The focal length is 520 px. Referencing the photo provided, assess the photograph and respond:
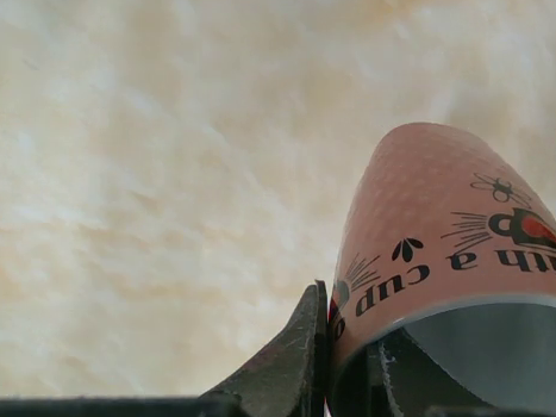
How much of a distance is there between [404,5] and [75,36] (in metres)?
0.20

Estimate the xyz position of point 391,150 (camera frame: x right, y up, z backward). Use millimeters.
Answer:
(36, 18, -161)

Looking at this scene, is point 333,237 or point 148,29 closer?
point 333,237

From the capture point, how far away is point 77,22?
32.9 cm

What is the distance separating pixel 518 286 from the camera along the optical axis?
9.2cm

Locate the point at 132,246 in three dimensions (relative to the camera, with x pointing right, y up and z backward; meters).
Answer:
(-0.087, -0.024, -0.335)

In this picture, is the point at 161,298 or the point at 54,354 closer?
the point at 161,298

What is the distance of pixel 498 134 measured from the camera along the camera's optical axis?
9.66 inches

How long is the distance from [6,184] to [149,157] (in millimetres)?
108

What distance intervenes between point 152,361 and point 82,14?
0.21 meters

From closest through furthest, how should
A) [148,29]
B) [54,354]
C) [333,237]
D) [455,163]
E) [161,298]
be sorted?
[455,163] < [333,237] < [148,29] < [161,298] < [54,354]

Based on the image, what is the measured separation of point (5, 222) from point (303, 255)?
0.21 m

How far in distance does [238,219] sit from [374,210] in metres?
0.18

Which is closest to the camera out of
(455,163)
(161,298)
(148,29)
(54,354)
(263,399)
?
(263,399)

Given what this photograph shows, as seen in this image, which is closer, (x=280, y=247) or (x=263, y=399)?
(x=263, y=399)

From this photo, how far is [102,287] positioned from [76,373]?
67 millimetres

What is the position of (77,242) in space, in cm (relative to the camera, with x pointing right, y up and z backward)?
(-12.4, -2.2, -35.0)

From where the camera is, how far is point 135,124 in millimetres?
323

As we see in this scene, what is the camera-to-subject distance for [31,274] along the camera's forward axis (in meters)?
0.37

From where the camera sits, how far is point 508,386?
135mm

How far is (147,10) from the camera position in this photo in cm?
31.1

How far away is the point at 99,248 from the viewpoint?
34.5cm

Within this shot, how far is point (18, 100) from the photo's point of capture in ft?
1.16
